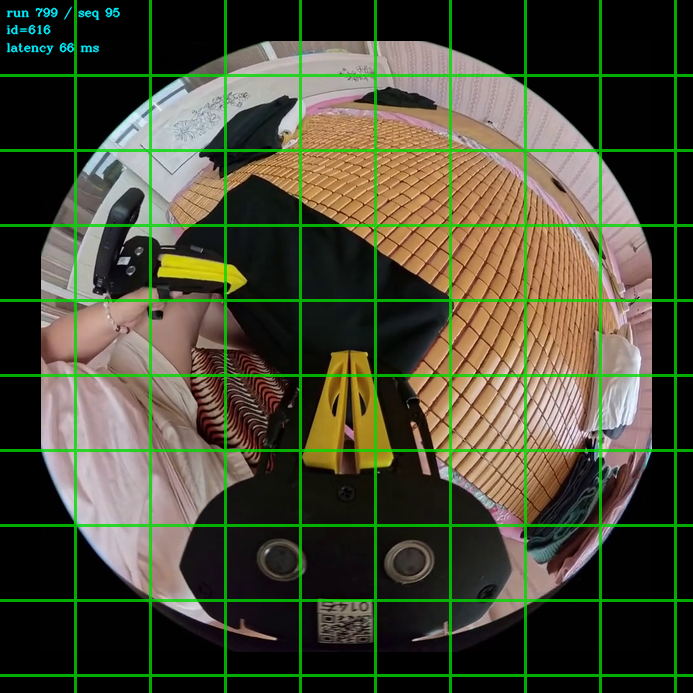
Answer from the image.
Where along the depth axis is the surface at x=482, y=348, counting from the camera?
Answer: 0.201 metres
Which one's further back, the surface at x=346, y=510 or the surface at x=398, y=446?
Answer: the surface at x=398, y=446
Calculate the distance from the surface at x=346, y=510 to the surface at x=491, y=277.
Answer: 0.323 metres
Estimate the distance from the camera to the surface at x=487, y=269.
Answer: 0.210 metres
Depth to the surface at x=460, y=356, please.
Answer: 0.204 metres
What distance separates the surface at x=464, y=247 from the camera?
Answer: 0.219 metres
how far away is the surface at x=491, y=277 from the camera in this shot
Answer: 0.208 metres
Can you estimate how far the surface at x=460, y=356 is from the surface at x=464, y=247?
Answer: 0.178 metres
